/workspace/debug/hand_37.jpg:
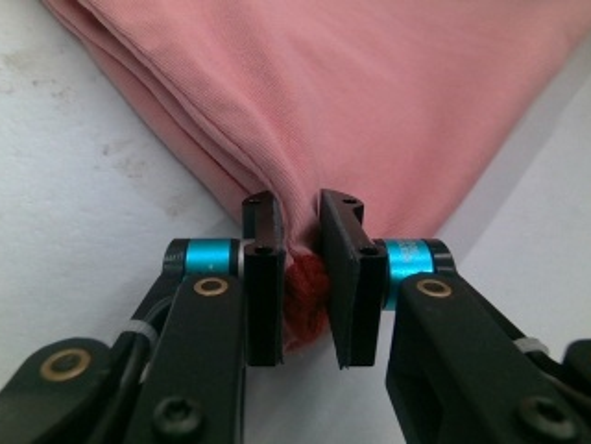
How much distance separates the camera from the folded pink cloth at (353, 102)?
14.5 centimeters
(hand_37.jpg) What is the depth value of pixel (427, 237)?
12.2 centimeters
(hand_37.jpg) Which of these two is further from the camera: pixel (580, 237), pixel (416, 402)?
Pixel (580, 237)
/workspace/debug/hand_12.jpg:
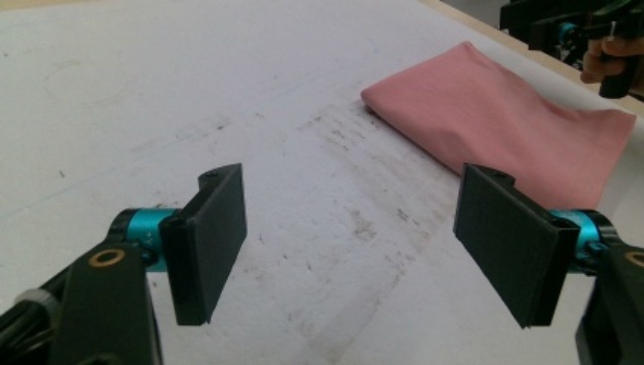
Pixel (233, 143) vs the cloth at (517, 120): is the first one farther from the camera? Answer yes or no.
No
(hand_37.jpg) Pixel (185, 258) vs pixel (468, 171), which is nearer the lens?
Pixel (185, 258)
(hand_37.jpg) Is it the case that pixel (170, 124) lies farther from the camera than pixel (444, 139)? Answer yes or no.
No
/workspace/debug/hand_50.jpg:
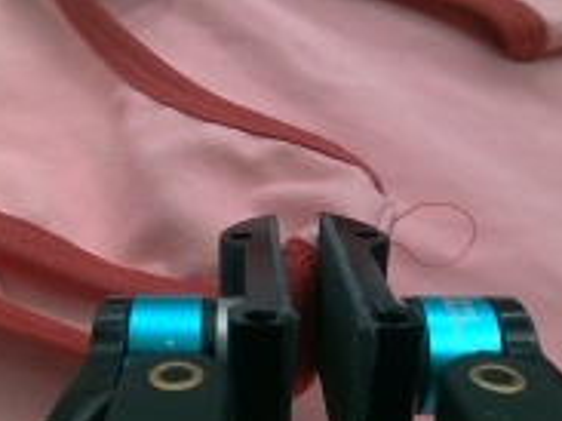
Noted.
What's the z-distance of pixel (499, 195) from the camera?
17.6 centimeters
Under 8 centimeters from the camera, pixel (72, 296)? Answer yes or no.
No
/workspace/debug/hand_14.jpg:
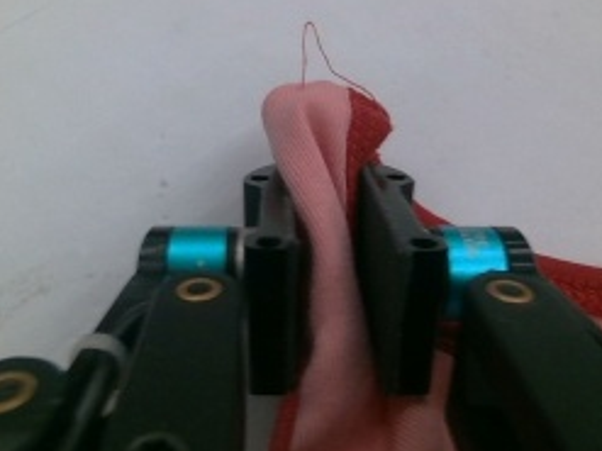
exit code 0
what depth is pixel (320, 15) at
14.0 centimeters
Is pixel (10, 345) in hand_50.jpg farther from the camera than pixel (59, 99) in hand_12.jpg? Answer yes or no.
No
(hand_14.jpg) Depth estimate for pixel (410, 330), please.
7.7 centimeters
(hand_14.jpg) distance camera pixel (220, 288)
7.2 centimeters
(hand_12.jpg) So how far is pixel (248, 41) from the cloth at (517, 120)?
25.4 centimeters
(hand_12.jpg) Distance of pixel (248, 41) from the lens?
31.8 centimeters
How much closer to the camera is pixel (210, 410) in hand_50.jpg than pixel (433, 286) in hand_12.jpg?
11.9 centimeters
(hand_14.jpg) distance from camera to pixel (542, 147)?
12.6 centimeters
